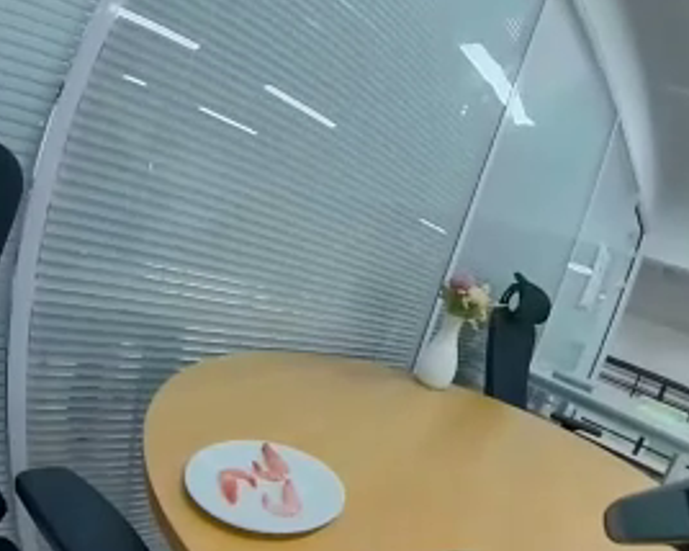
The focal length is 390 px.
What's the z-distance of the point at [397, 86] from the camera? The point at [397, 86] sits about 96.7 cm away.
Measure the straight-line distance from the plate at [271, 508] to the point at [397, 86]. Around 97.1 cm, point to point.
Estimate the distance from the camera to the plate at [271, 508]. Approximately 31.1 cm.
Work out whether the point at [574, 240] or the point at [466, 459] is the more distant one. The point at [574, 240], by depth.
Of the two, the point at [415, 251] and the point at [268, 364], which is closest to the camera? It's the point at [268, 364].
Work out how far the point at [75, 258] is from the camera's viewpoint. That's 64.6 cm.
